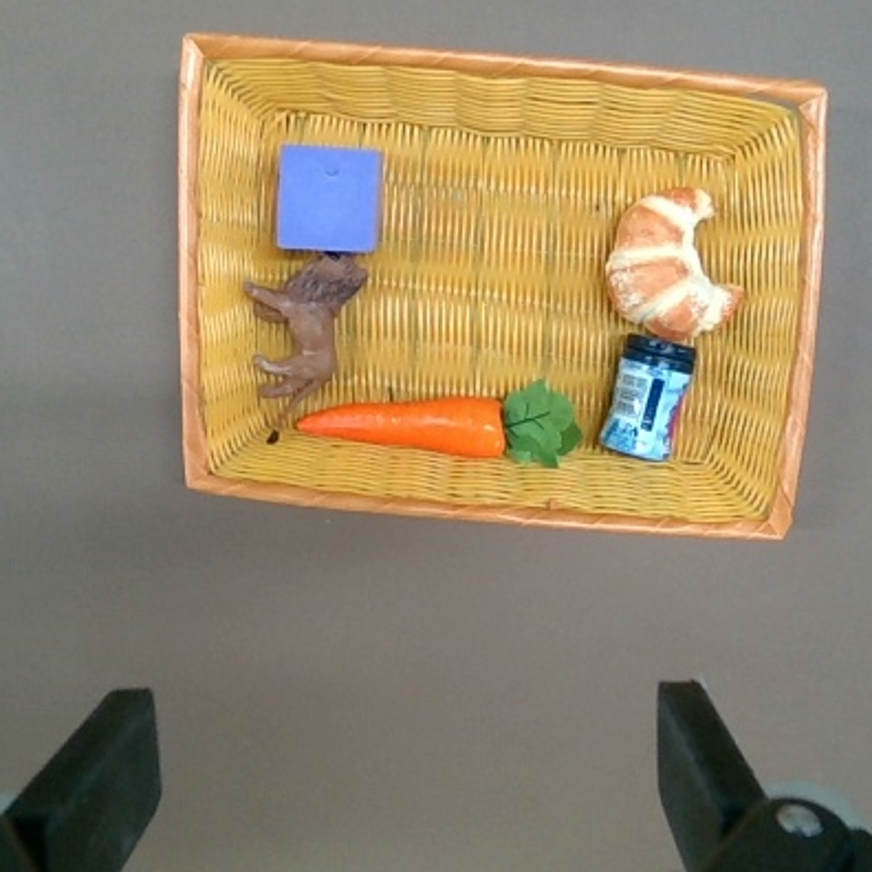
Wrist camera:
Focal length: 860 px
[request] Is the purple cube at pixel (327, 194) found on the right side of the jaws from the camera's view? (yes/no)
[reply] no
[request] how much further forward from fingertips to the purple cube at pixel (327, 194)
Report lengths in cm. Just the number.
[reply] 36.6
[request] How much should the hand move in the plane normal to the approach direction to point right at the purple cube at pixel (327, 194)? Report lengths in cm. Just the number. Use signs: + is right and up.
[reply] -7.0, 13.4
